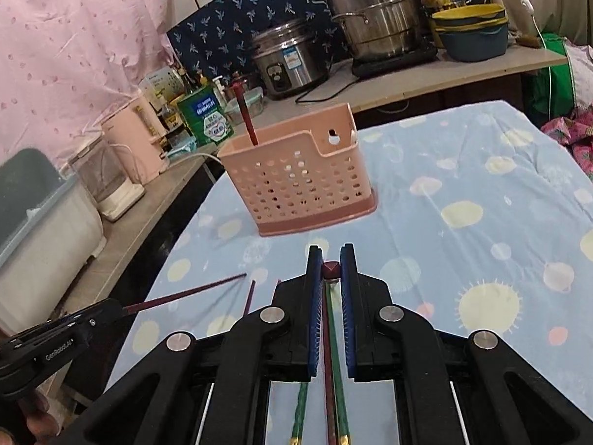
**Would taping a card over the right half of the image leave the blue container seen at x=478, y=44 mostly uncovered?**
no

**Would pulling the blue container seen at x=478, y=44 to the left bring it closer to the centre of the photo?**
yes

